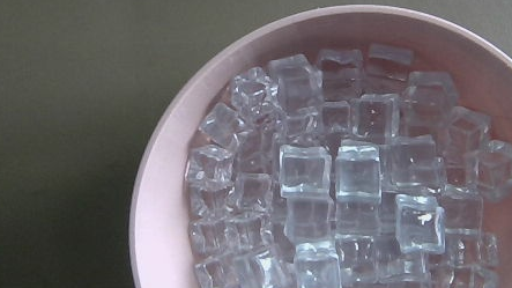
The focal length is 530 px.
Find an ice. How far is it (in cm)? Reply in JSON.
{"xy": [421, 233], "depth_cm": 27.5}
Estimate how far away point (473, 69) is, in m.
0.257
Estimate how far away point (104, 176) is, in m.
0.335
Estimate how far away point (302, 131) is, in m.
0.279
